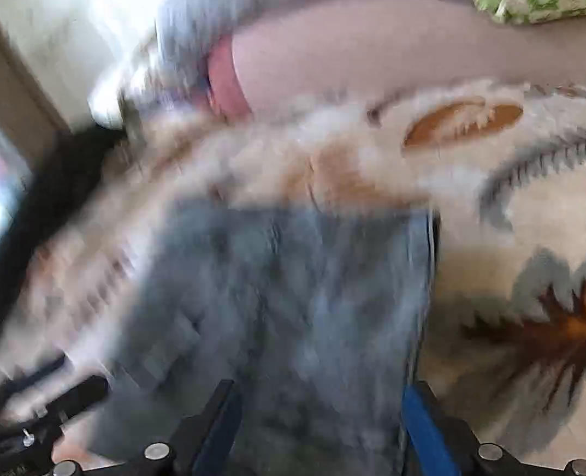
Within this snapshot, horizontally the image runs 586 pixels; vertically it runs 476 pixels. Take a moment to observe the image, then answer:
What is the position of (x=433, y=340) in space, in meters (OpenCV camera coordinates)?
(0.082, 0.058, 0.177)

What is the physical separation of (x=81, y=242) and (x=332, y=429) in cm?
45.2

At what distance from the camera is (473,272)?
0.196 meters

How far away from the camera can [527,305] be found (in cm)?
16.4

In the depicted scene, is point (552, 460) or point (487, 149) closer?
point (552, 460)

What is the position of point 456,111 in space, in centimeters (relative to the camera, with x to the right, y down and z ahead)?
(18.6, -15.8, 34.5)

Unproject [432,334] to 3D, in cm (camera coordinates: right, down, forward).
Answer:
(8.2, 5.5, 18.0)

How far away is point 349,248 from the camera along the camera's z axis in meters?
0.194

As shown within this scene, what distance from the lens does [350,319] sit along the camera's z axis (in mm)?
166

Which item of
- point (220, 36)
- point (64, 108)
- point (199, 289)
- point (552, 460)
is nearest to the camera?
point (552, 460)

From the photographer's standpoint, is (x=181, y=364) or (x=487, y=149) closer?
(x=181, y=364)

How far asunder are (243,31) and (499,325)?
1.938ft

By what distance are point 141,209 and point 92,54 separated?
860 millimetres

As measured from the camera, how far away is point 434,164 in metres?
0.287

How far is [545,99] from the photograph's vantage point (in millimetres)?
310

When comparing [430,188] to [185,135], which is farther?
[185,135]

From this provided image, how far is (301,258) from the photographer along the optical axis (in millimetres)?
202

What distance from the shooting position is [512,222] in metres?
0.209

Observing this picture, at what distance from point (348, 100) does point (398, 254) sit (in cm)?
34.6

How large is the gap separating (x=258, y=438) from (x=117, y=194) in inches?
22.15

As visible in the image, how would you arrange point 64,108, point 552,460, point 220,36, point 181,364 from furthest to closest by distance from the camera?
point 64,108
point 220,36
point 181,364
point 552,460

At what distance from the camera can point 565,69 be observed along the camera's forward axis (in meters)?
0.320

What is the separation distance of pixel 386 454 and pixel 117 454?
5.87 inches
